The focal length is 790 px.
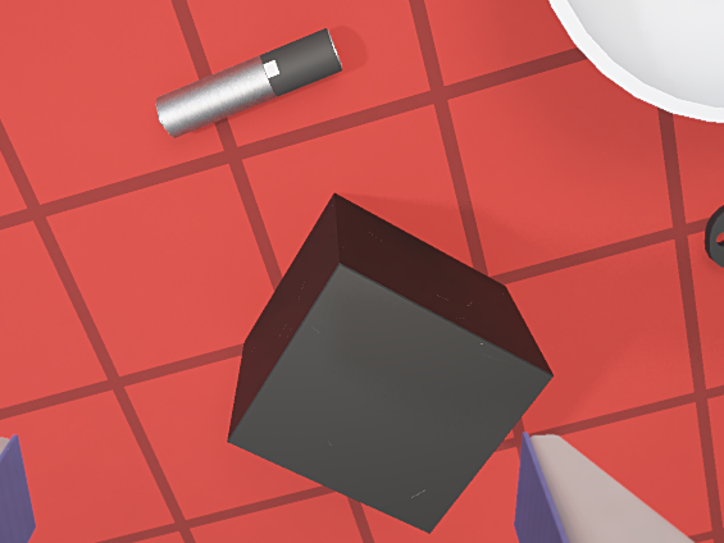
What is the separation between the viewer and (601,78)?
0.195 metres

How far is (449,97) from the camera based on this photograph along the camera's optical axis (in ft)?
0.638

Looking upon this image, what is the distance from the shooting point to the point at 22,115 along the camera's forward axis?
190 millimetres

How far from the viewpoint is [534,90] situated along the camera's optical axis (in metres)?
0.195

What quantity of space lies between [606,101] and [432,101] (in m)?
0.043

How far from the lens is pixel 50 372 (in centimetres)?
21.9

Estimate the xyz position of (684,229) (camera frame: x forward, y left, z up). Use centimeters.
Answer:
(21.2, -8.6, 1.1)

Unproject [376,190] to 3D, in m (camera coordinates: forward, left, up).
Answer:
(0.203, -0.004, 0.021)

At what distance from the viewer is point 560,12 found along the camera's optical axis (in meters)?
0.156

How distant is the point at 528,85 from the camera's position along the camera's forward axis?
0.194 m

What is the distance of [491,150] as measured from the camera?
20.1 cm

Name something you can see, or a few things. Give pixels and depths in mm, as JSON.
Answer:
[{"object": "battery", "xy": [249, 83], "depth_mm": 180}, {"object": "block", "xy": [385, 368], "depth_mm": 170}]

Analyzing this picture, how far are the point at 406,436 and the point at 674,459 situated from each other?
0.357 feet

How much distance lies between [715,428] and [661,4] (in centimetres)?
12.7

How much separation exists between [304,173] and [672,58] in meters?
0.090
